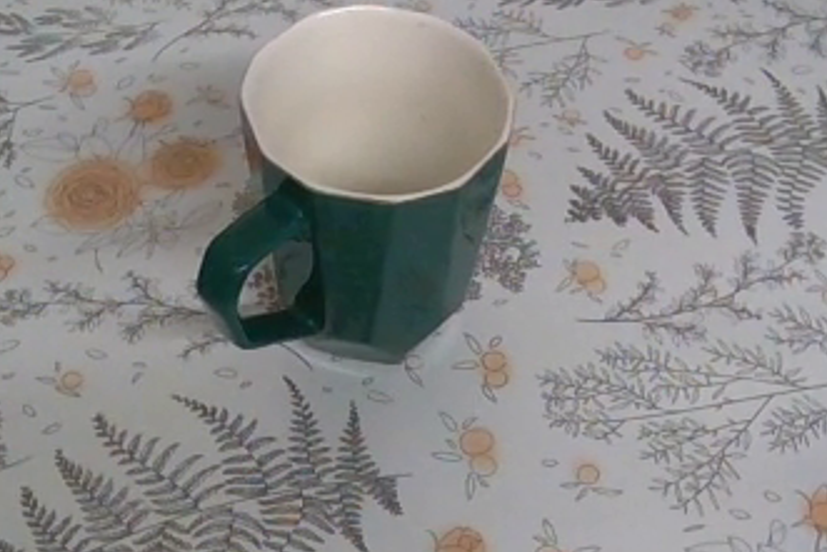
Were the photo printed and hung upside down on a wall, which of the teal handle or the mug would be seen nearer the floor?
The mug

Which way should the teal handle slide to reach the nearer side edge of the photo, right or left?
Left

